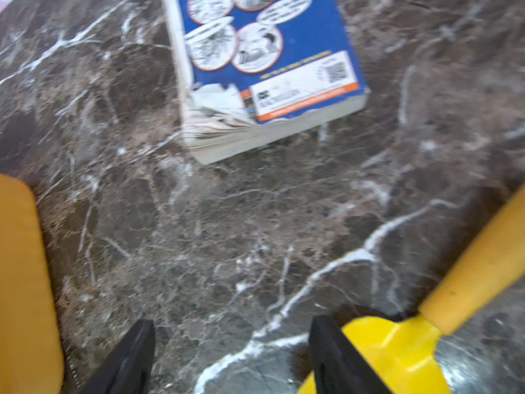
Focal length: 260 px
Operator: Tell me which way, left or right, the TCP should go for the yellow shovel. Tell me briefly.
Robot: Right!
Operator: Which way, and how far, should the hand shift sideways to be centered on the blue book? Tell me briefly.
Robot: Close to 2.8 centimetres to the right.
Operator: hmm, the handle seen at (480, 276)... left of my hand or right? Answer in a sentence.
Robot: I'd say right.
Operator: In the end effector frame, what up/down move lines me up with the yellow shovel? Tell me briefly.
Robot: 7.1 centimetres down.
